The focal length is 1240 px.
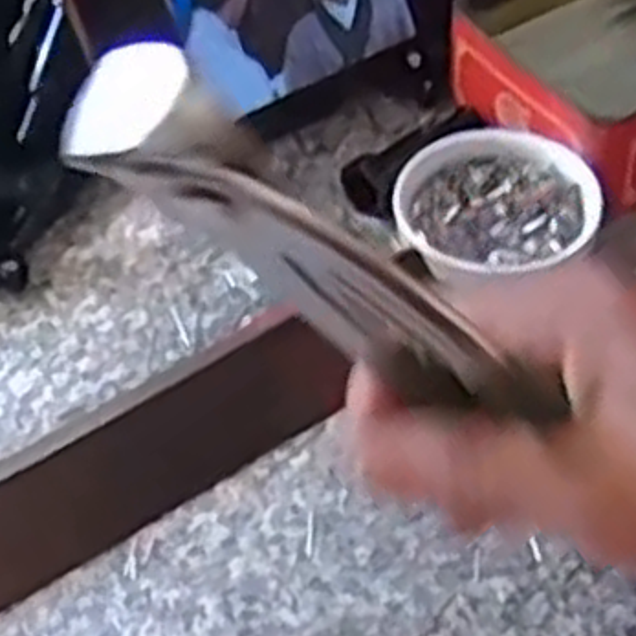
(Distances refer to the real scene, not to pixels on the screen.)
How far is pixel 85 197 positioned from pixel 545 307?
26.2 cm

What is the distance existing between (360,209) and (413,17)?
92 millimetres

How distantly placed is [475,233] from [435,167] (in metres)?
0.031

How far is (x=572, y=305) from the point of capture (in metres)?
0.284

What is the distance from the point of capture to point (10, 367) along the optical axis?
44.2cm

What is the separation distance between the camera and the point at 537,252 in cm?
43.9

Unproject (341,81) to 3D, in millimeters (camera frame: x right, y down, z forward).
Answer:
(10, -101, 525)

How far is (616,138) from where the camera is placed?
1.474 ft

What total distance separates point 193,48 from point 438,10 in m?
0.109

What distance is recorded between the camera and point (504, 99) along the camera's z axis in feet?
1.589

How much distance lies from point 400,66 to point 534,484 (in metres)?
0.293

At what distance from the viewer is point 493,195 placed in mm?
459

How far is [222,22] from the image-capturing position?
0.475 meters

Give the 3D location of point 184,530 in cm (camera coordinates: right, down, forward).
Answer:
(-4.2, 6.6, 39.2)

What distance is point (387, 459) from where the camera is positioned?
0.965 feet

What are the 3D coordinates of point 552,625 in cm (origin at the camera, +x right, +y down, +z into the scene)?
(6.8, 8.9, 36.3)

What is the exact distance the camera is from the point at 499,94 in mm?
486
